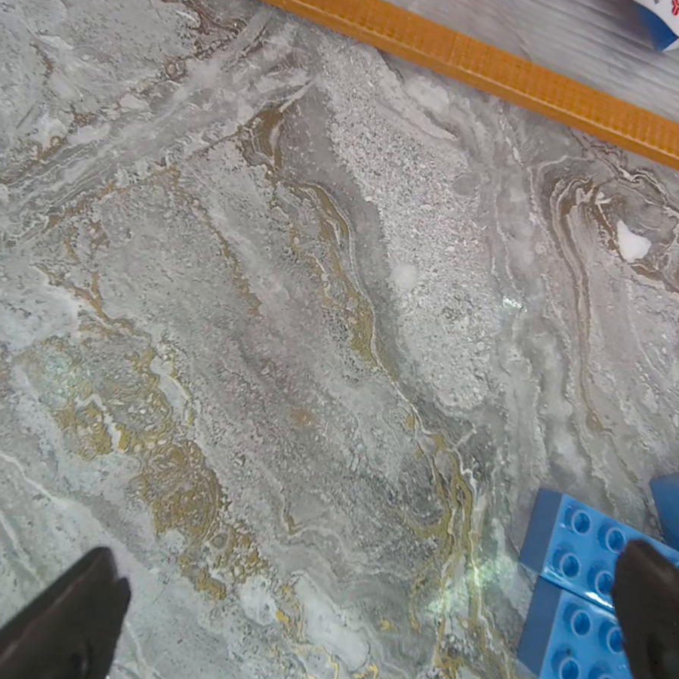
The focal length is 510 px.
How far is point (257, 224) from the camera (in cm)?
22.8
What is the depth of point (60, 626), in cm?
7.7
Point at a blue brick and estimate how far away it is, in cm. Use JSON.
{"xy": [575, 543], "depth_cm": 20.5}
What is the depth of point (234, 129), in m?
0.236
